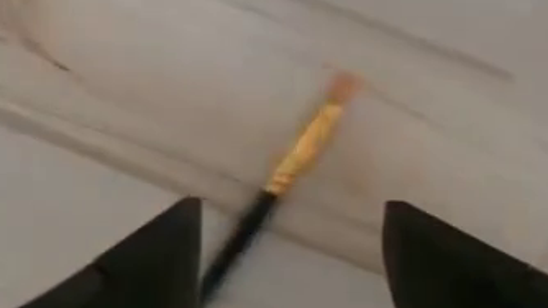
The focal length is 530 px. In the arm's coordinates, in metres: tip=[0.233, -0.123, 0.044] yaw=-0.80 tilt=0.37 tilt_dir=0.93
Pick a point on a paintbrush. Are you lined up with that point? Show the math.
Paintbrush: at (317, 133)
Where the gripper would land: (287, 190)
Gap right in the image ≈ 0.010 m
Gap up in the image ≈ 0.017 m
Image right, in the arm's axes = (cos(yaw), sin(yaw)) = (cos(-0.80), sin(-0.80)) = (0.697, -0.717)
Image up, in the arm's axes = (-sin(yaw), cos(yaw)) = (0.717, 0.697)
Move = gap right × image right + gap up × image up = 0.010 × (0.697, -0.717) + 0.017 × (0.717, 0.697) = (0.019, 0.005) m
New position = tip + move = (0.233, -0.123) + (0.019, 0.005) = (0.252, -0.118) m
Distance to move = √(0.019² + 0.005²) = 0.01965 m
Lined up (within 0.02 m)? 0.01965 < 0.02, so yes
